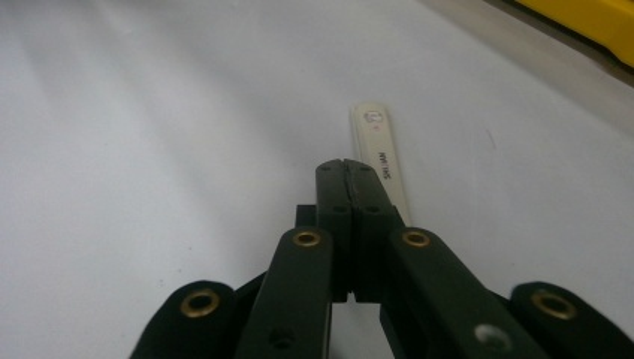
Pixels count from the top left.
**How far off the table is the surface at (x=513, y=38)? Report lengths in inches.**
0.0

